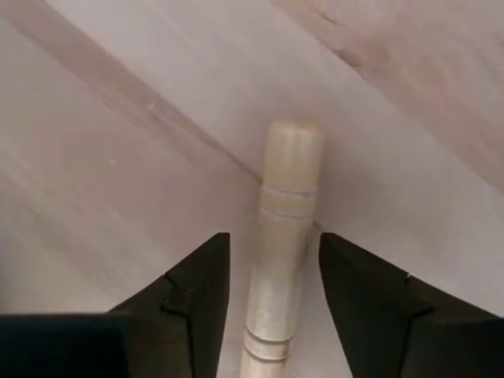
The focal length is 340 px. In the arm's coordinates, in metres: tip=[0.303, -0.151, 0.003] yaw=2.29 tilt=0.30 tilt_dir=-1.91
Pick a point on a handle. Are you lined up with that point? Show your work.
Handle: at (273, 247)
Where the gripper would land: (277, 251)
Gap right in the image ≈ -0.002 m
Gap up in the image ≈ 0.003 m
Image right, in the arm's axes = (cos(yaw), sin(yaw)) = (cos(2.29), sin(2.29)) = (-0.659, 0.752)
Image up, in the arm's axes = (-sin(yaw), cos(yaw)) = (-0.752, -0.659)
Move = gap right × image right + gap up × image up = -0.002 × (-0.659, 0.752) + 0.003 × (-0.752, -0.659) = (-0.001, -0.003) m
New position = tip + move = (0.303, -0.151) + (-0.001, -0.003) = (0.302, -0.154) m
Length of the move = √((-0.001)² + (-0.003)²) = 0.003 m
Lined up (within 0.02 m)? 0.003 < 0.02, so yes
